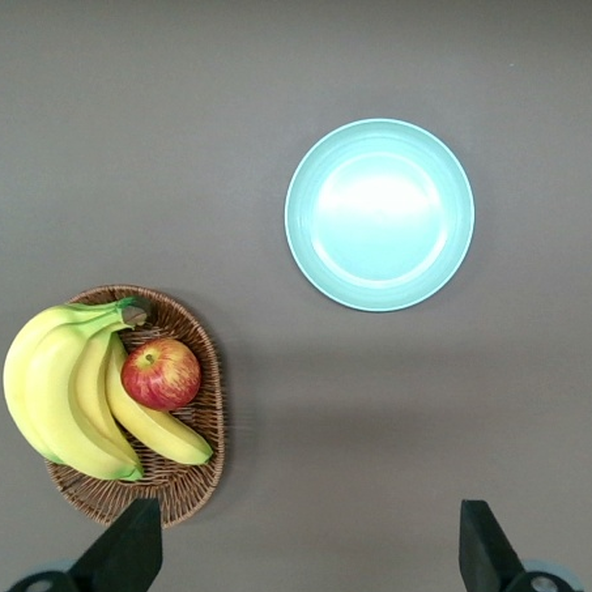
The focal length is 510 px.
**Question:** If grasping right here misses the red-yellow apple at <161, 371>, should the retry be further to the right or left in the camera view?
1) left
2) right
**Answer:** 1

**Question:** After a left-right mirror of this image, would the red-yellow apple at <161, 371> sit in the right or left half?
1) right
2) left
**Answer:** 1

